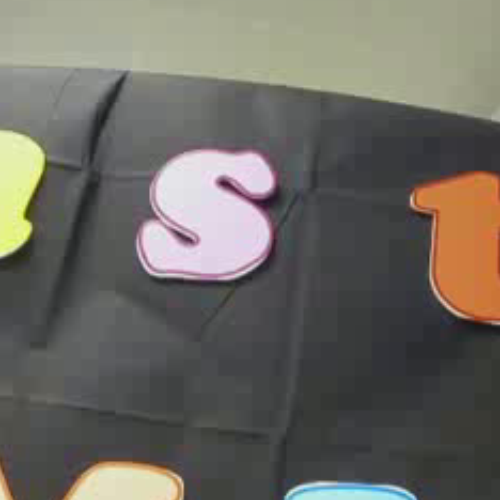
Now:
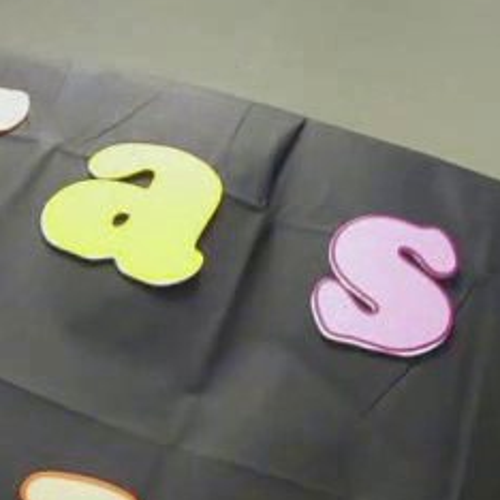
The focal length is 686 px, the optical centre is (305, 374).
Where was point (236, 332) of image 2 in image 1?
[70, 286]
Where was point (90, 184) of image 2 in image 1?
out of view
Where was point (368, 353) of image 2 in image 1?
[192, 283]
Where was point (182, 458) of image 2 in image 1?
[32, 409]
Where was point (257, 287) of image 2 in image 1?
[87, 241]
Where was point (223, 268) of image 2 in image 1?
[53, 230]
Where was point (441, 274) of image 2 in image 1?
[259, 195]
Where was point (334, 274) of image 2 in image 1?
[155, 215]
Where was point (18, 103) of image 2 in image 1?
out of view
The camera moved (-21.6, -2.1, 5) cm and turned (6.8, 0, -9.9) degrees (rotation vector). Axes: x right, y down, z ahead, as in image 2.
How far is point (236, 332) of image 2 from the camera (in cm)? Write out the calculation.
Same point in image 1: (70, 286)
Lens distortion: too large to triangulate
Depth ~ 82.9 cm
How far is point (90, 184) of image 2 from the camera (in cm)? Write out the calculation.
Same point in image 1: out of view, so can't triangulate
Depth ~ 88.4 cm
